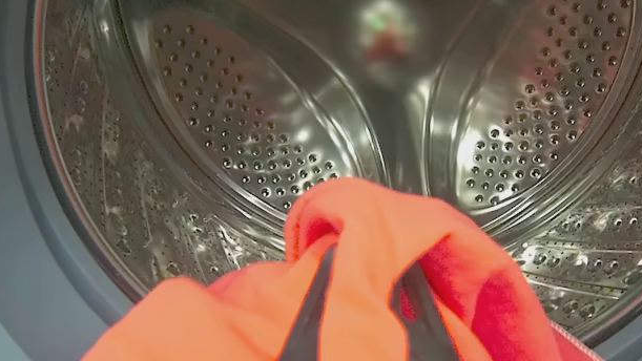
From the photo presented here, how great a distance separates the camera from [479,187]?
0.485m

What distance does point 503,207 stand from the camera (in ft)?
1.586

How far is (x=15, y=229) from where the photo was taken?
0.707 feet

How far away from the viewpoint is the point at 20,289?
210mm
